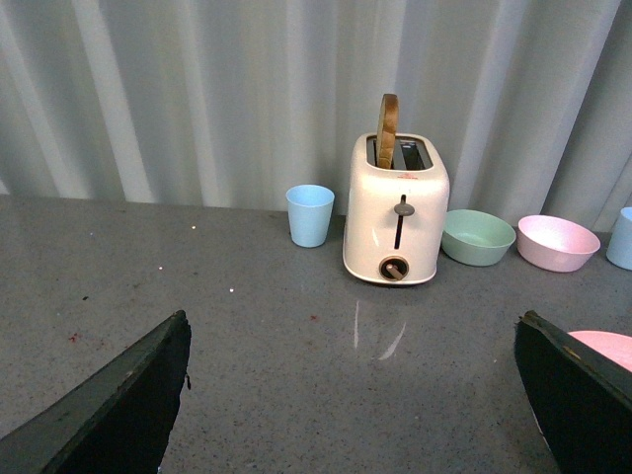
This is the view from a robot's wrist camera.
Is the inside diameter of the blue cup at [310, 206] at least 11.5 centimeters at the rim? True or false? false
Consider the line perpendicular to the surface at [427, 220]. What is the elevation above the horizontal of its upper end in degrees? approx. 0 degrees
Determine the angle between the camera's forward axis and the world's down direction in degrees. approx. 60 degrees
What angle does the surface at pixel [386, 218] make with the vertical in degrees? approx. 1 degree
